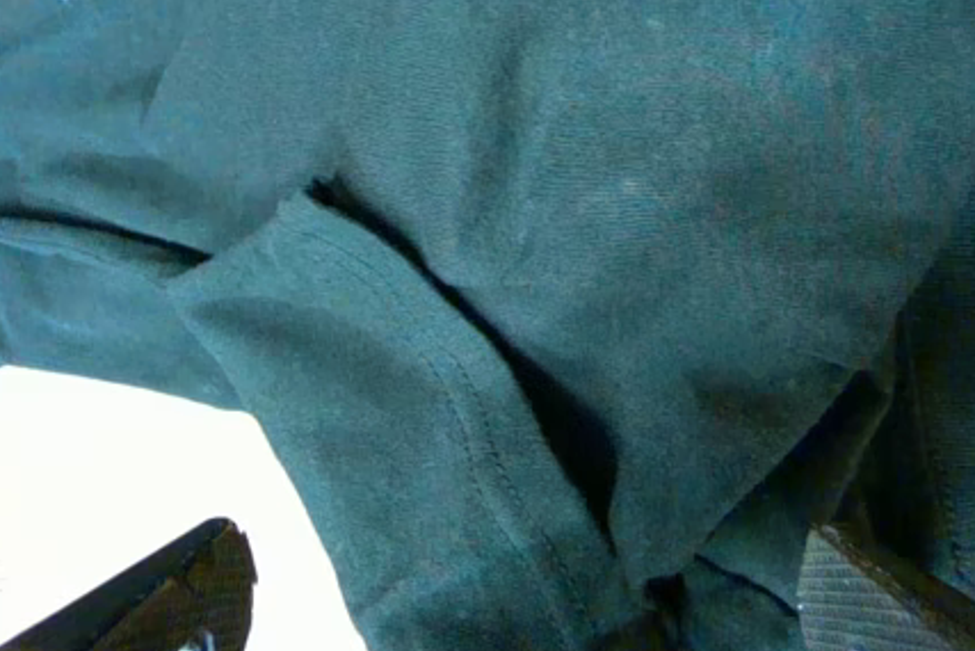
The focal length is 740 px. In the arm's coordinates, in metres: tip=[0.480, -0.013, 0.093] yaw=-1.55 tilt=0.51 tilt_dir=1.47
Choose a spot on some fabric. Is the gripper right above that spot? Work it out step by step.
Fabric: pixel (482, 174)
Spot straight below the gripper: (702, 341)
Gap right in the picture: about -0.059 m
Gap up in the picture: about 0.027 m
Picture right, in the arm's axes = (cos(yaw), sin(yaw)) = (cos(-1.55), sin(-1.55)) = (0.021, -1.000)
Picture up, in the arm's axes = (-sin(yaw), cos(yaw)) = (1.000, 0.021)
Move = gap right * picture right + gap up * picture up = -0.059 * (0.021, -1.000) + 0.027 * (1.000, 0.021) = (0.026, 0.060) m
Target = tip + move = (0.480, -0.013) + (0.026, 0.060) = (0.506, 0.047) m
Distance to move = sqrt(0.026^2 + 0.060^2) = 0.065 m
Lined up (within 0.02 m)? 0.065 >= 0.02, so no
